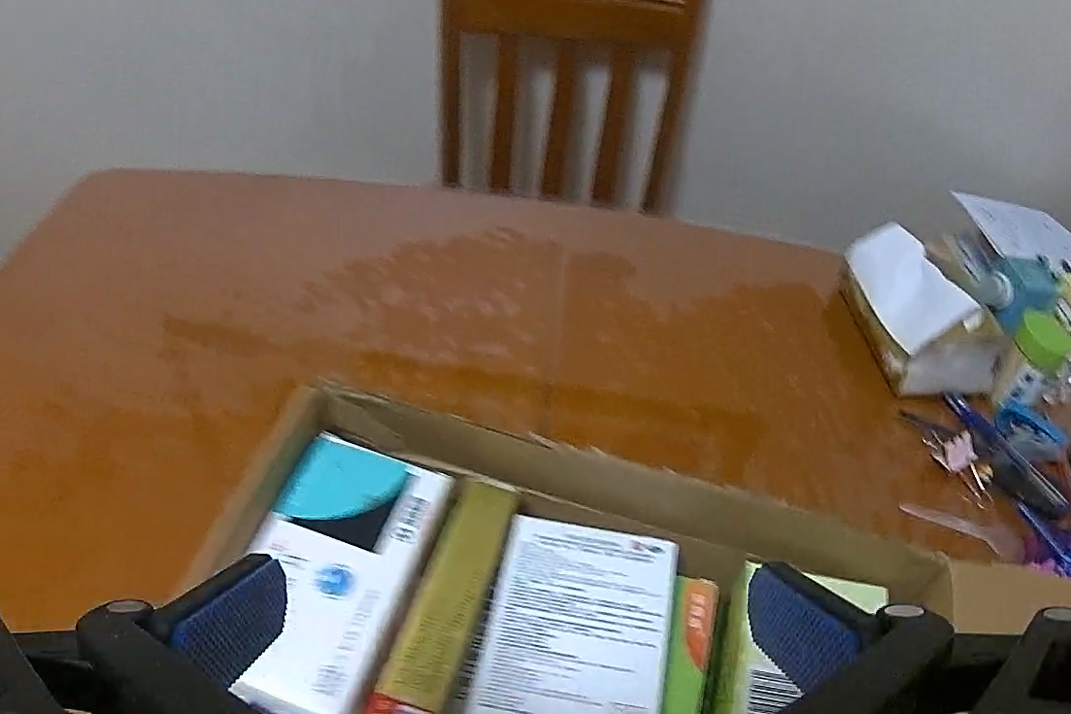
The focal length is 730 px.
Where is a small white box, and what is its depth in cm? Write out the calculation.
Pixel: (569, 670)
Opposite edges: (488, 623), (665, 653)
Size in the image = √((665 − 488)² + (653 − 623)²) = 180 px
True size ≈ 7.1 cm
Distance from the camera = focal length × true size ÷ size in the image = 730 × 7.1 ÷ 180 = 28.8 cm
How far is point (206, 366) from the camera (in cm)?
45.4
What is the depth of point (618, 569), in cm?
29.3
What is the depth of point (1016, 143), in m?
0.99
